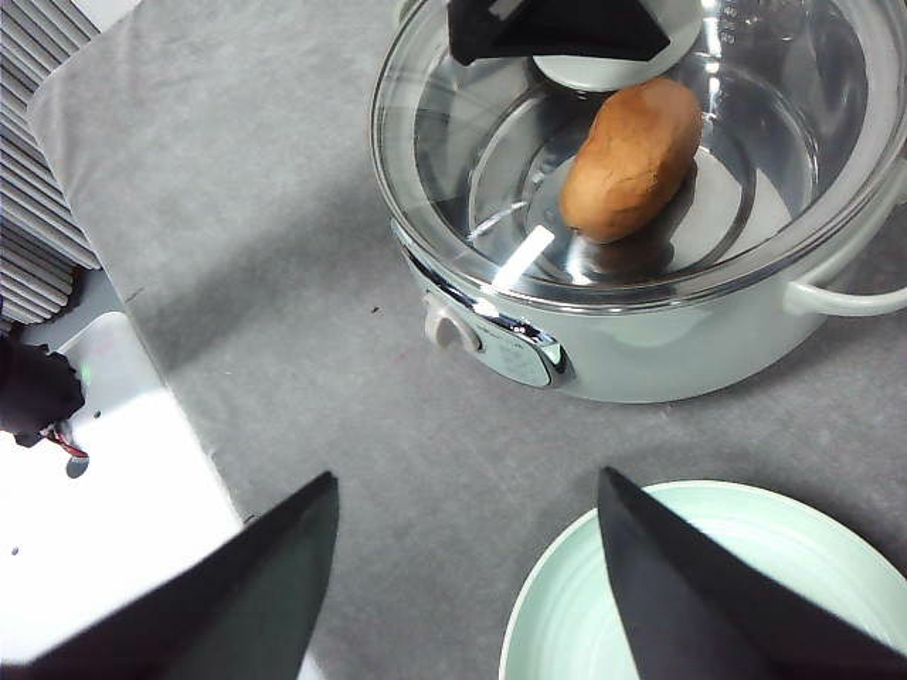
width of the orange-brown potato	5 cm
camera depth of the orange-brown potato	32 cm
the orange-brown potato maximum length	9 cm
